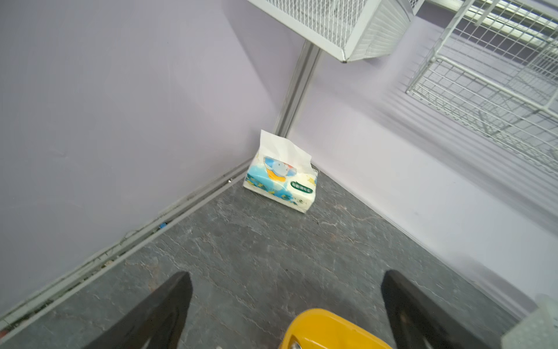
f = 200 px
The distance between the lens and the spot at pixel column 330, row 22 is 0.164m.
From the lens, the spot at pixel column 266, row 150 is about 0.375m away.
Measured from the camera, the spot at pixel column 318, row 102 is 0.503m away.
